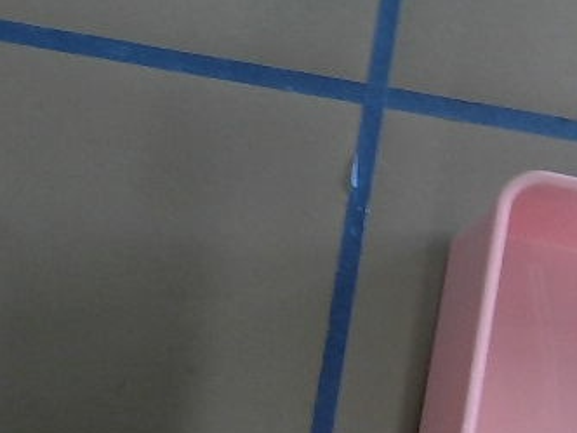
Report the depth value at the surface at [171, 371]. 363 millimeters
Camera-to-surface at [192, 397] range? 363 millimeters
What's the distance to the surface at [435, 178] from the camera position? 374 millimeters
